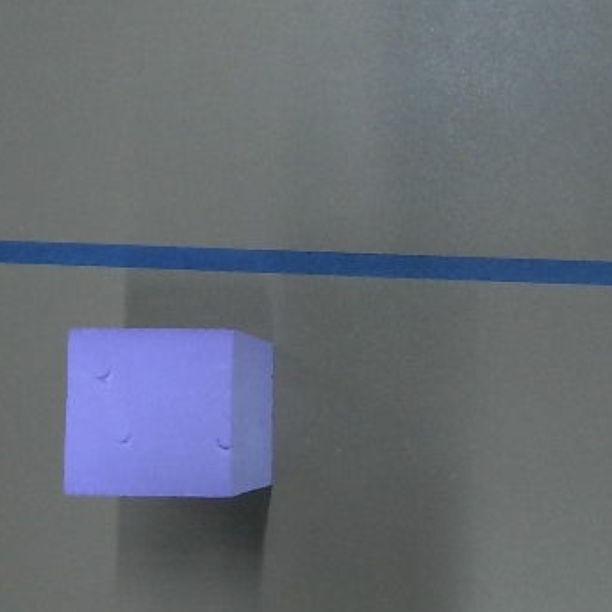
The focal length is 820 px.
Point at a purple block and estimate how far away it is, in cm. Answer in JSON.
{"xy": [166, 405], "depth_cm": 29.6}
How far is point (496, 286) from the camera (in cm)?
35.1
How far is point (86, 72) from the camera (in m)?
0.367
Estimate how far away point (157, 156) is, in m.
0.363
